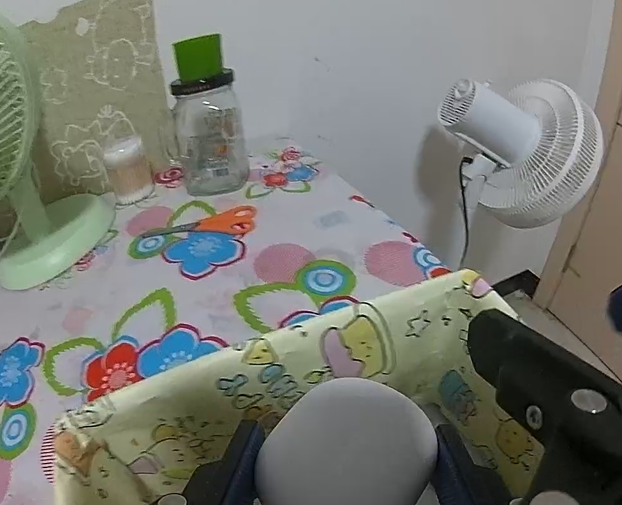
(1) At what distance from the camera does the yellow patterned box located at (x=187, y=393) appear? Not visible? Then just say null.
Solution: 14 centimetres
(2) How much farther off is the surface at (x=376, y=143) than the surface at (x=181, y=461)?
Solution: 54 centimetres
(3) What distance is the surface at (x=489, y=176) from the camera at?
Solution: 63 centimetres
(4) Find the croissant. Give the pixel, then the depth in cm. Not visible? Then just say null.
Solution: null
